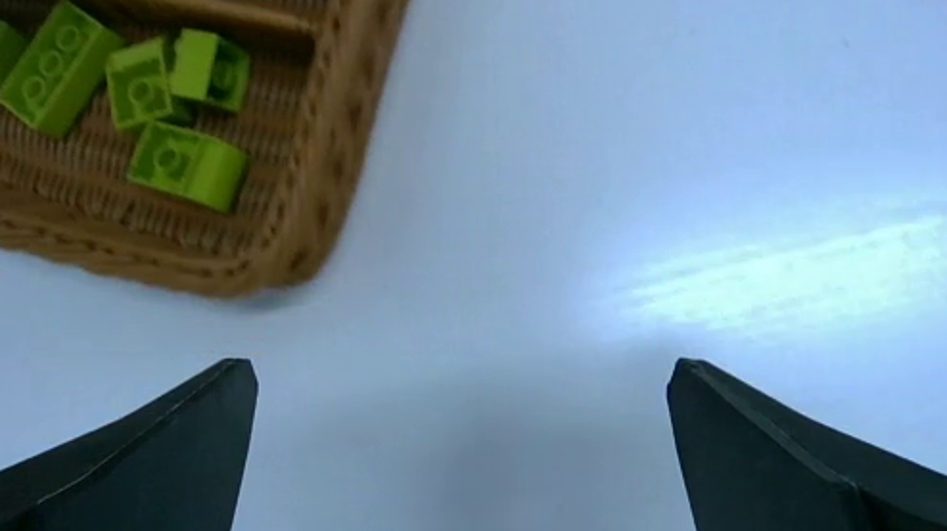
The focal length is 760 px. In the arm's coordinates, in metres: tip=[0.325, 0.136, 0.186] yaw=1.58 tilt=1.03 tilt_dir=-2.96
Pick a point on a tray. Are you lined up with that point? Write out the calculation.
Tray: pixel (349, 50)
Spot straight below the gripper: (585, 377)
Error right in the image ~ -0.087 m
Error up in the image ~ 0.136 m
Image right, in the arm's axes = (cos(yaw), sin(yaw)) = (cos(1.58), sin(1.58)) = (-0.009, 1.000)
Image up, in the arm's axes = (-sin(yaw), cos(yaw)) = (-1.000, -0.009)
Move = error right * image right + error up * image up = -0.087 * (-0.009, 1.000) + 0.136 * (-1.000, -0.009) = (-0.135, -0.088) m
New position = tip + move = (0.325, 0.136) + (-0.135, -0.088) = (0.190, 0.048) m
Distance to move = sqrt((-0.135)**2 + (-0.088)**2) = 0.161 m
Lined up (within 0.02 m)? 0.161 >= 0.02, so no
